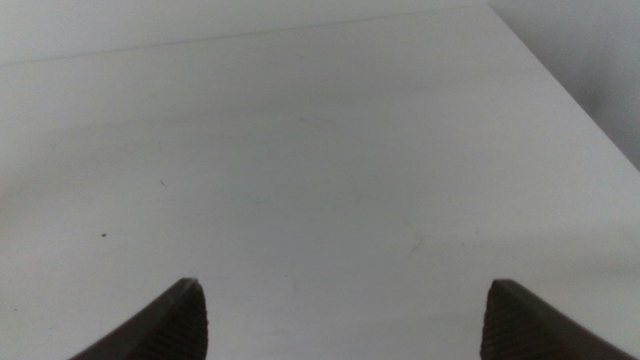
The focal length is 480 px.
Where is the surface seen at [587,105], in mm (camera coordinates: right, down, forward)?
(357, -99, 656)

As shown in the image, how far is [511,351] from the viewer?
0.10m

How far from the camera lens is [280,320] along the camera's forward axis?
0.27 m

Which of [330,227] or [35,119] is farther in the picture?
[35,119]

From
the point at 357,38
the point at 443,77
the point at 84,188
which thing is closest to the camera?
the point at 84,188

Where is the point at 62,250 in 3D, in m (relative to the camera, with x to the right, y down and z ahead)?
(-0.179, 0.049, 0.335)

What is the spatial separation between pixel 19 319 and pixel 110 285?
54mm

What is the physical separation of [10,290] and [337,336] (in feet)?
0.71

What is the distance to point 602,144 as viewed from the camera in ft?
1.17

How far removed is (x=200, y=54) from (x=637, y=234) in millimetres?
490

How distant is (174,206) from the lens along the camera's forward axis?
0.36 meters

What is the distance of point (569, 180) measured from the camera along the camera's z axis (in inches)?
12.93

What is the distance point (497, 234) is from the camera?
0.30 m

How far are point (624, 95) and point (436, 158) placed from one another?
0.35 m

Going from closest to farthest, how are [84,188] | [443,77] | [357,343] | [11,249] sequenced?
[357,343]
[11,249]
[84,188]
[443,77]

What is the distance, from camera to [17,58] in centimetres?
63.8

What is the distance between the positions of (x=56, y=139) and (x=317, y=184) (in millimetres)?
276

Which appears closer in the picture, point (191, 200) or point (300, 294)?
point (300, 294)

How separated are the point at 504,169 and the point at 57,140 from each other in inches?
15.76

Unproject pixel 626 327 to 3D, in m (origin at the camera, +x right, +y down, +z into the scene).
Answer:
(0.149, 0.072, 0.238)

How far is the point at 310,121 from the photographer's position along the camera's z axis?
0.43 meters

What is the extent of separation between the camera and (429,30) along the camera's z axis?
0.56 meters

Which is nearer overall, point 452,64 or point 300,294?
point 300,294
